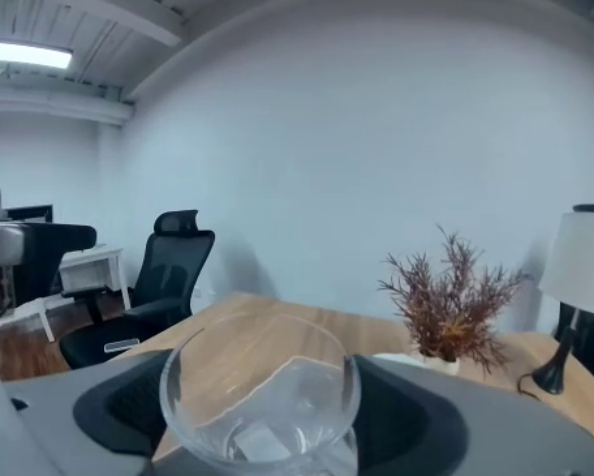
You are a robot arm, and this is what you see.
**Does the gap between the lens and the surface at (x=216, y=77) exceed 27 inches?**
yes

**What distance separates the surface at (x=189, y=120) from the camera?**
Roughly 134.2 centimetres.

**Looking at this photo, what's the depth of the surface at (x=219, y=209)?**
Its depth is about 133.3 centimetres.

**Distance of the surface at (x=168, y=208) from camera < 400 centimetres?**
yes

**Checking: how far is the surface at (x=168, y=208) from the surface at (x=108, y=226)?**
I get 147.4 centimetres.

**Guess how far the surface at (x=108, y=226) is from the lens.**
Its depth is about 197.5 centimetres.

